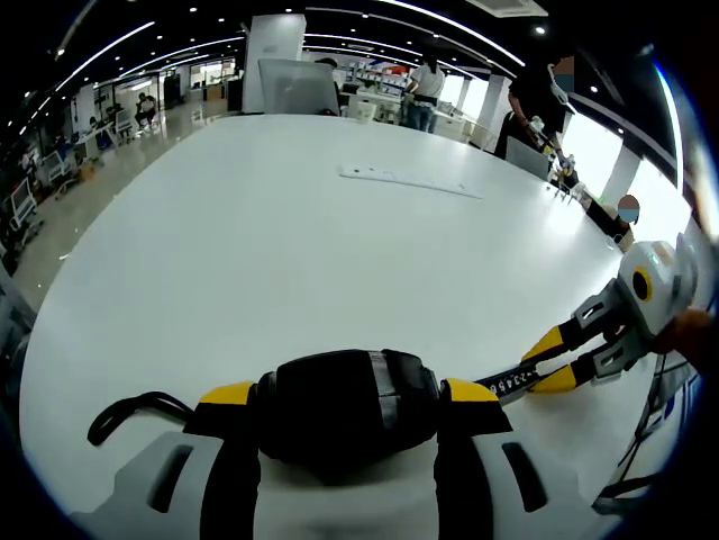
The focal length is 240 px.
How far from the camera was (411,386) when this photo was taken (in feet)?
0.251

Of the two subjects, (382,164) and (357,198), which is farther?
(382,164)

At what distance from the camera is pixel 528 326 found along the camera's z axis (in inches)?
8.54

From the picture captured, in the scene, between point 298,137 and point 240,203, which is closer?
point 240,203

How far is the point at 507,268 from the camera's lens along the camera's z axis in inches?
11.18

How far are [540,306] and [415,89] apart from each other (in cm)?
281.8

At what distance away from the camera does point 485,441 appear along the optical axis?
5.5cm

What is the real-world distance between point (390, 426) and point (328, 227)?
0.770ft

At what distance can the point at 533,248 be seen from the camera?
34.8 cm

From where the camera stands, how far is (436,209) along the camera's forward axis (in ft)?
1.160

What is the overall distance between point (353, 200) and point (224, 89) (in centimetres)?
574.6

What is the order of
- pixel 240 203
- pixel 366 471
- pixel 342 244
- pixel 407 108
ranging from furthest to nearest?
pixel 407 108
pixel 240 203
pixel 342 244
pixel 366 471

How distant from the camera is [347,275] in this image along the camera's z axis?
0.227m

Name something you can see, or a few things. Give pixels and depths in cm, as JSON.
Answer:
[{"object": "black tape measure case", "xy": [346, 404], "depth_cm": 6.8}]

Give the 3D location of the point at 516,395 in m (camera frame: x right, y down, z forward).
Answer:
(0.147, 0.110, 0.158)

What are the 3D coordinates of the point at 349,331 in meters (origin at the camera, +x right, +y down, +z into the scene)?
(-0.004, 0.046, 0.186)

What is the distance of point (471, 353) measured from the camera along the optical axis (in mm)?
186

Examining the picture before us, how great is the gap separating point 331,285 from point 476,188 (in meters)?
0.458
